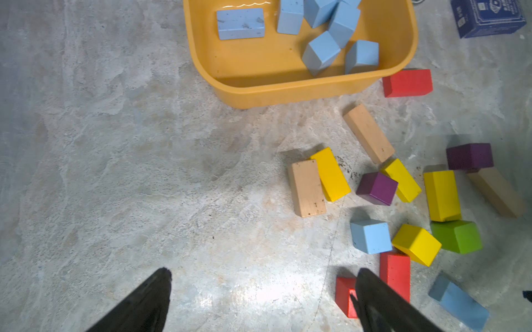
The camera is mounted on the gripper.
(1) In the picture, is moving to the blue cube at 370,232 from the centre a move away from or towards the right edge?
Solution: towards
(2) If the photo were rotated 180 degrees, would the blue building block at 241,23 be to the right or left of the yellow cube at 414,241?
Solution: right
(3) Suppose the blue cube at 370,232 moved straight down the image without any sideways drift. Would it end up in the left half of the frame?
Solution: no
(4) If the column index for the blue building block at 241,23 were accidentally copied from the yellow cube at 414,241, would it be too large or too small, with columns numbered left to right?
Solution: too large
